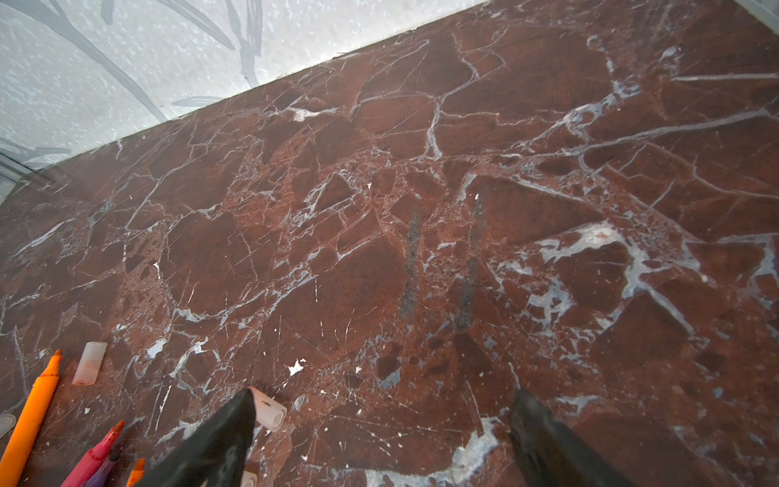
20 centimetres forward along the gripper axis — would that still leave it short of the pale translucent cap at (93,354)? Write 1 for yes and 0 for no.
0
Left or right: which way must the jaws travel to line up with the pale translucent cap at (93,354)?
Left.
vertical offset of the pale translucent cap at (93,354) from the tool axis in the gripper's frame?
Down: 12.3 centimetres.
